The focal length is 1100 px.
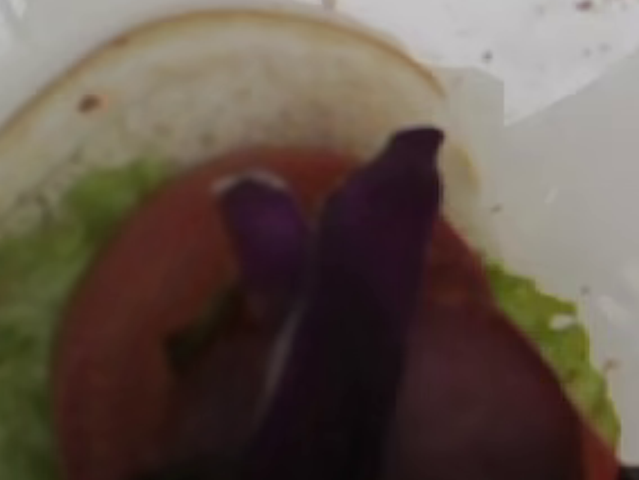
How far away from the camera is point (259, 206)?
11.1 centimetres

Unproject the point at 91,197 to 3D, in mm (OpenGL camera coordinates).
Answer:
(-27, 5, -136)

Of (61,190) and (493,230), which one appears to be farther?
(493,230)

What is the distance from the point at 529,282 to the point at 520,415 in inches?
0.84

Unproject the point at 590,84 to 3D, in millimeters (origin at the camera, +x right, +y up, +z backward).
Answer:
(38, 22, -156)

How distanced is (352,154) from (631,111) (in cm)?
4.7

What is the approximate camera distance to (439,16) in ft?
0.490

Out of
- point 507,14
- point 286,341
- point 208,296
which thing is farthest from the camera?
point 507,14

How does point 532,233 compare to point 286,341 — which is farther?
point 532,233

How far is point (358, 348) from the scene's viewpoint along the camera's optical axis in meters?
0.108

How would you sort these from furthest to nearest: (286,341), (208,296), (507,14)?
(507,14) > (208,296) > (286,341)

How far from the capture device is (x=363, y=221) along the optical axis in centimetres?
10.7

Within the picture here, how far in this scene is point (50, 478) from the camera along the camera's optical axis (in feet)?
0.462

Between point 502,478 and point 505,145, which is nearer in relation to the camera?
point 502,478

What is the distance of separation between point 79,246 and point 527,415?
0.058 m

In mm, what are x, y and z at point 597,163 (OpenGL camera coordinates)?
(41, 11, -160)

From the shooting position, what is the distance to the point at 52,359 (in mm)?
136

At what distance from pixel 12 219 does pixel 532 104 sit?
0.235 feet

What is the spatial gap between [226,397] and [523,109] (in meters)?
0.063

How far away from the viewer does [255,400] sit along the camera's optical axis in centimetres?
11.1

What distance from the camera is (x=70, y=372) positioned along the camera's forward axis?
13.2 cm

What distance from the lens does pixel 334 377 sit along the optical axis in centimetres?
10.7
